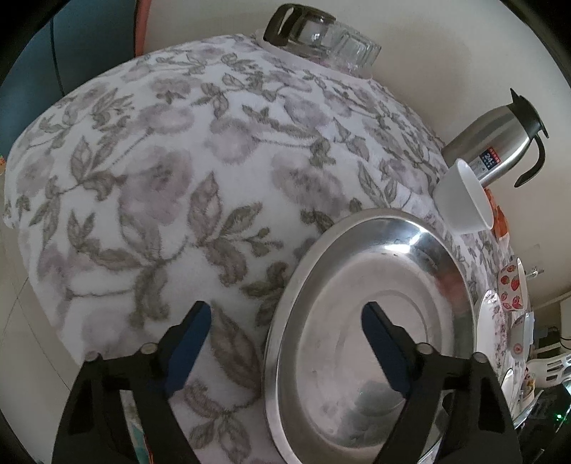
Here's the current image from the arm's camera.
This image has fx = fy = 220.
What distance separates the floral-clothed table at (x=150, y=171) from the camera? Answer in inches. A rough figure will do. Not visible? Then just say "none". Answer: 6
Estimate, in the real 3D scene, the distance from the surface at (x=373, y=95) to the surface at (x=133, y=298). Answer in inches. A rough figure will do. Answer: 19
